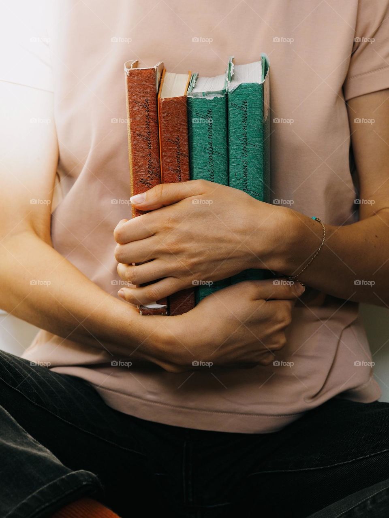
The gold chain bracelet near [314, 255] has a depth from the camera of 59.4 cm.
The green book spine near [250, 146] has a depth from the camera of 55.8 cm.
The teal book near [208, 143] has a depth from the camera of 55.9 cm.
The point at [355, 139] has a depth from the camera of 64.7 cm.
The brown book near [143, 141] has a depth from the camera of 55.7 cm.
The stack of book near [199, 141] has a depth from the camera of 55.7 cm.
